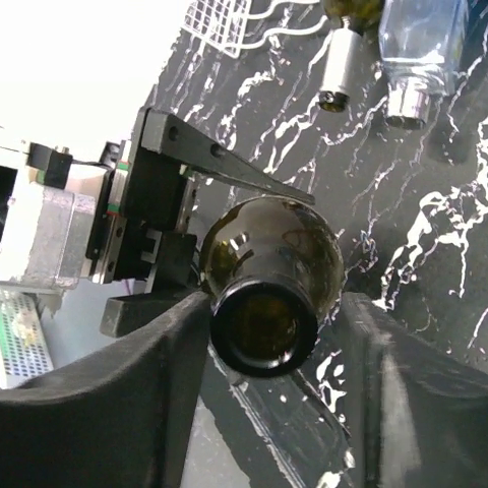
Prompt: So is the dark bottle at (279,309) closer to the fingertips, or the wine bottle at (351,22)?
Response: the dark bottle

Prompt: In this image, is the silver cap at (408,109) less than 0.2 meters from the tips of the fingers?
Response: nope

